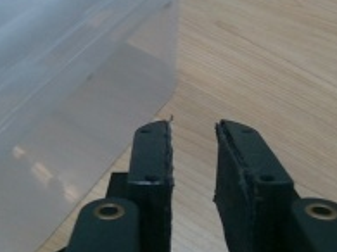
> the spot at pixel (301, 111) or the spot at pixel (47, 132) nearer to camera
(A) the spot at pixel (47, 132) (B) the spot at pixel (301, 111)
(A)
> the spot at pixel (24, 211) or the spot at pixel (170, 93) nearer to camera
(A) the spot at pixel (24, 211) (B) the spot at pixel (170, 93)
(A)
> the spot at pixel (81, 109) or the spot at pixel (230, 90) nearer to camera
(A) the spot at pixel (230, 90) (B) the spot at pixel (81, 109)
(B)
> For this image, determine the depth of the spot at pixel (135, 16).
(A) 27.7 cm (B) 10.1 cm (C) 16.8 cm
(C)
